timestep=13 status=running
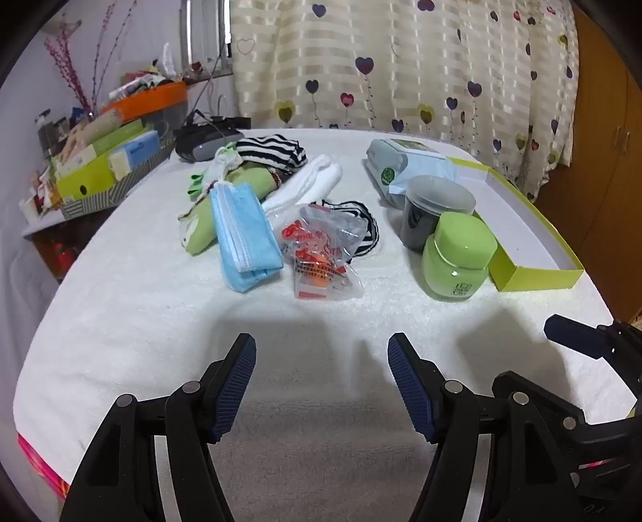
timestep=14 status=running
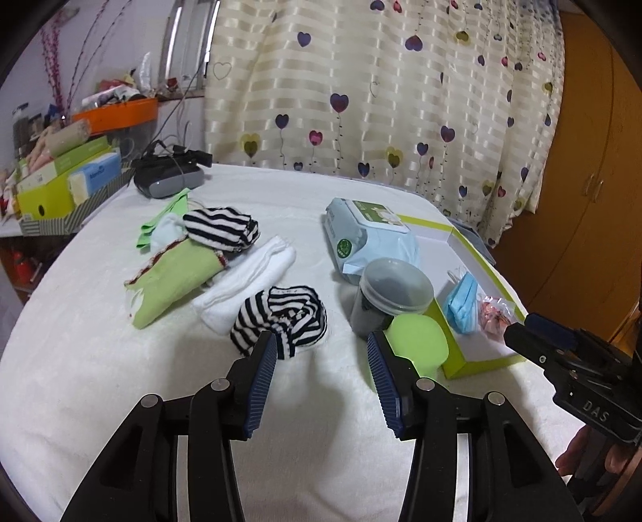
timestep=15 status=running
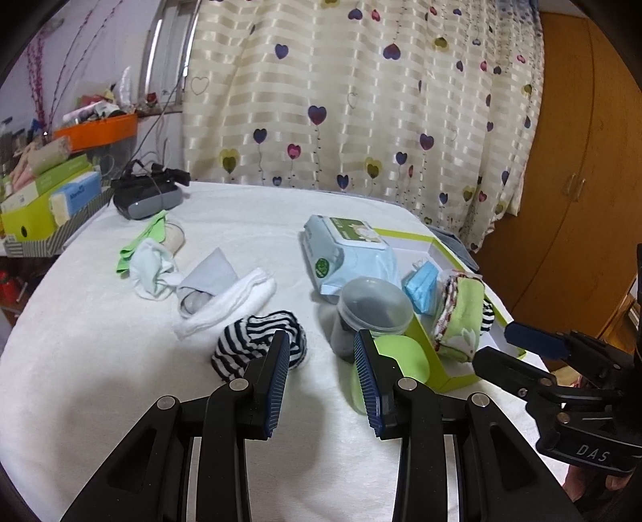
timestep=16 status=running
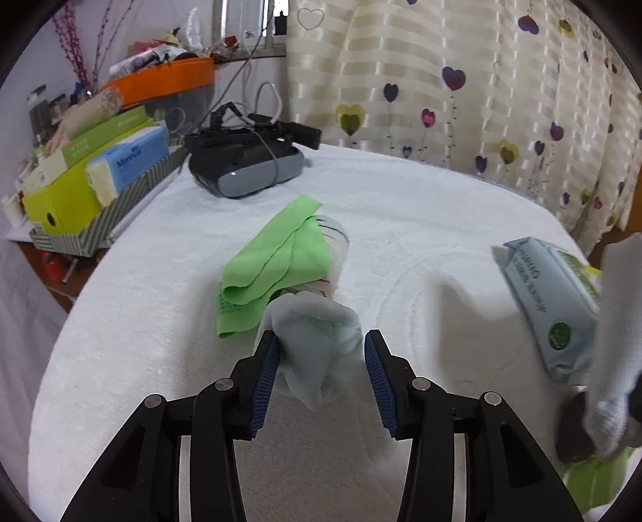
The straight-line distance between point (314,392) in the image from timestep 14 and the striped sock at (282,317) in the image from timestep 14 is 0.066 m.
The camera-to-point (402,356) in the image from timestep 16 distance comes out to 0.151 m.
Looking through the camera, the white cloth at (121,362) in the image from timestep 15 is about 0.163 m away.
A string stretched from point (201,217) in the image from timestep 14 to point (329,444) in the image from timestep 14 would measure 0.202 m.
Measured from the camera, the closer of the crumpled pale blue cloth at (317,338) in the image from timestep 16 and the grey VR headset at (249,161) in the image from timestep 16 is the crumpled pale blue cloth.
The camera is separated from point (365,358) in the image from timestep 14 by 0.214 m.
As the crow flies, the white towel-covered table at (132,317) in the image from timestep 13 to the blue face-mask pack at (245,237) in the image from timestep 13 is 0.129 m.
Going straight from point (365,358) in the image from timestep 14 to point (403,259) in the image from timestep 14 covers 0.116 m.
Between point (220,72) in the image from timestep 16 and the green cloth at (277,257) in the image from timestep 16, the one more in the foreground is the green cloth at (277,257) in the image from timestep 16.
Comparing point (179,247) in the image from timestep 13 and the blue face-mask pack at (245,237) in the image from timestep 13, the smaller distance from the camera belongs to the blue face-mask pack at (245,237) in the image from timestep 13.
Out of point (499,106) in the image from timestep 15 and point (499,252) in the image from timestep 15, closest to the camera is point (499,106) in the image from timestep 15.
